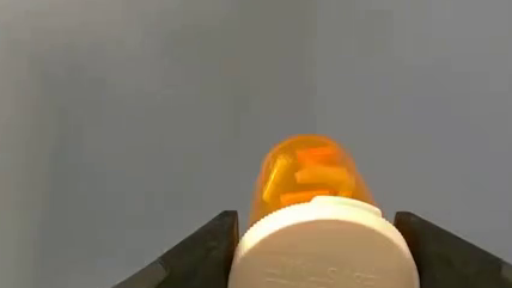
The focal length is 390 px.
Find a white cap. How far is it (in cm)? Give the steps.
Position in the image: (324, 281)
Endpoints: (230, 281), (418, 281)
Apparent size = 418 - 230 = 188 px
Real size ~ 4.2 cm
Distance from the camera = focal length * real size / apparent size = 390 * 4.2 / 188 = 8.7 cm
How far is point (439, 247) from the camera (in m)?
0.081
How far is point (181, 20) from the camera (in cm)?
32.8
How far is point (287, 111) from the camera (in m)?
0.285
